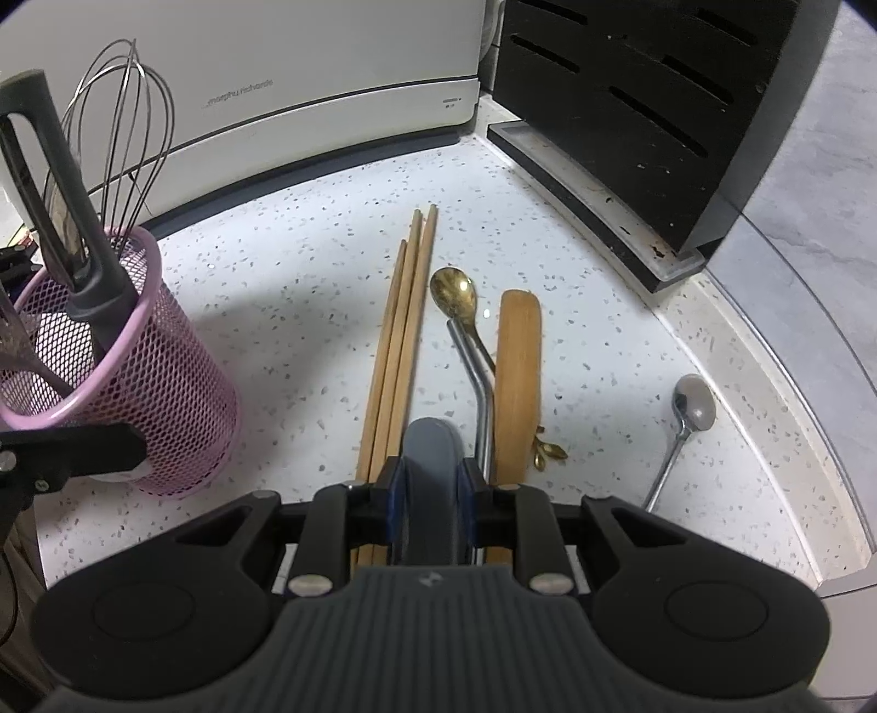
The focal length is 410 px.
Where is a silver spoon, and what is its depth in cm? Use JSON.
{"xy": [692, 397], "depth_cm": 21.2}
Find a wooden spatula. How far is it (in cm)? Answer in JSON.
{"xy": [516, 392], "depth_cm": 20.8}
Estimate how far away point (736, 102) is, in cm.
10.1
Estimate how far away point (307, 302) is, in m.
0.23
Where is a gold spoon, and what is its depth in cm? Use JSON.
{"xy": [452, 290], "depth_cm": 23.6}
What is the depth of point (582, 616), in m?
0.05
